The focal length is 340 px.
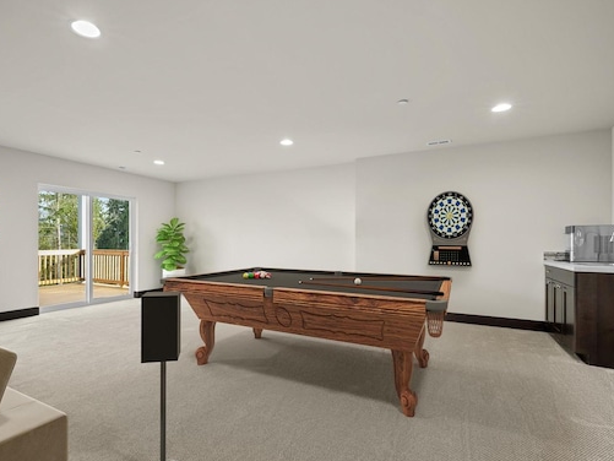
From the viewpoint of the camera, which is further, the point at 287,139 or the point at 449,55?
the point at 287,139

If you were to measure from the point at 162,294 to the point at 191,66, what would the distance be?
1889 millimetres

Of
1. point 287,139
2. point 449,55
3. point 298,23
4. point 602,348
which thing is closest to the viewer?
point 298,23

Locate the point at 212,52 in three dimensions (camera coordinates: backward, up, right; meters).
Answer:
(-2.42, 1.29, -0.69)

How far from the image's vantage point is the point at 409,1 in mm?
1997

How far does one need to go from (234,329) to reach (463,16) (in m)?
3.86

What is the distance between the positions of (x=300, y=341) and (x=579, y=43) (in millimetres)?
3460

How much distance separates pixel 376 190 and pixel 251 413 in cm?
402

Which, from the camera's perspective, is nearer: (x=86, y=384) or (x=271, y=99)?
(x=86, y=384)

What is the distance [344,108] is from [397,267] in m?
2.70

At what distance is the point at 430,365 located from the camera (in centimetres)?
317

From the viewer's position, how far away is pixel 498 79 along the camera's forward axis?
2923 millimetres

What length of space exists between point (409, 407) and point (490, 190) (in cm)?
357

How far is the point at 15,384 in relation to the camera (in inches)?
99.3

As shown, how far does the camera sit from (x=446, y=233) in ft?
16.2

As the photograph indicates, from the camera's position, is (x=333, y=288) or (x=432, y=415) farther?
(x=333, y=288)

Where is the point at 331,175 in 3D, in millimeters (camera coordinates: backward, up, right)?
(-6031, 959, 415)

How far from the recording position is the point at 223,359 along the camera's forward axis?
319cm

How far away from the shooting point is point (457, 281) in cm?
493

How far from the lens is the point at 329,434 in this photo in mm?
1996

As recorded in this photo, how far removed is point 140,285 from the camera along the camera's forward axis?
665cm

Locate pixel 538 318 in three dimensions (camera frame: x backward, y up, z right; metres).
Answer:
(-4.50, -1.14, 2.97)

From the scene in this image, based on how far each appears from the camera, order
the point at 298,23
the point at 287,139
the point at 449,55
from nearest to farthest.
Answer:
the point at 298,23 < the point at 449,55 < the point at 287,139
